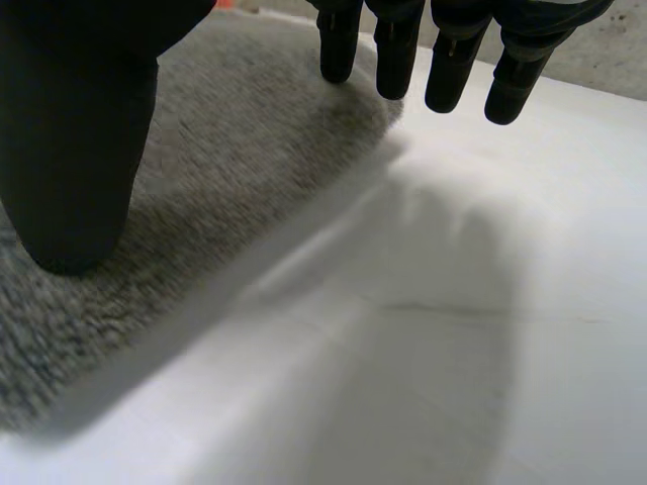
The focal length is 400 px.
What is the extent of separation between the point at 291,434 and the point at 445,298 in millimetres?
76

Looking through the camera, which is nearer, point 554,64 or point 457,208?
point 457,208

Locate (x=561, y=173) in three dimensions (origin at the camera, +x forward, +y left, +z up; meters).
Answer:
(0.250, -0.153, 0.042)

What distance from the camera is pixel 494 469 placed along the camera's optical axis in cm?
10.1

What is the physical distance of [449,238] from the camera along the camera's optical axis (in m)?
0.179

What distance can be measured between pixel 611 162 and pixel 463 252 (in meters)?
0.188

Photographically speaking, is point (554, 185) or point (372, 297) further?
point (554, 185)

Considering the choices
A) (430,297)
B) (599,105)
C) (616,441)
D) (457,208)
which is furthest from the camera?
(599,105)

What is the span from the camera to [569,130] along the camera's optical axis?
32.6 cm

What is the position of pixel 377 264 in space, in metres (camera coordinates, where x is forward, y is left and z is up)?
(0.159, -0.023, -0.010)

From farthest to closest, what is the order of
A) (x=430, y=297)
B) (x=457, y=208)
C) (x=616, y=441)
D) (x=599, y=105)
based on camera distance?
(x=599, y=105) → (x=457, y=208) → (x=430, y=297) → (x=616, y=441)

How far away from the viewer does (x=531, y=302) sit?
150 millimetres

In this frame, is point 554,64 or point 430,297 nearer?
point 430,297

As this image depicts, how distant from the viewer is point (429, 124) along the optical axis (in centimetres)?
29.4

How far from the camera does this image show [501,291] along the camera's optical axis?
154 millimetres

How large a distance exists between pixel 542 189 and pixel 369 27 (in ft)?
1.687

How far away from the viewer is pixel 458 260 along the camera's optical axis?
167mm

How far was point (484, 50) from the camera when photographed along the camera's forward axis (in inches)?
21.55

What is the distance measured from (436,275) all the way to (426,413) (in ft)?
0.198

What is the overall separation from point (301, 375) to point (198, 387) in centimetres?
2.9

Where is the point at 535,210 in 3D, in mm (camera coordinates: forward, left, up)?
(207, -112, 15)

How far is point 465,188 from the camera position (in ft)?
0.718

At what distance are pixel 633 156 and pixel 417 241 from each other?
0.235m
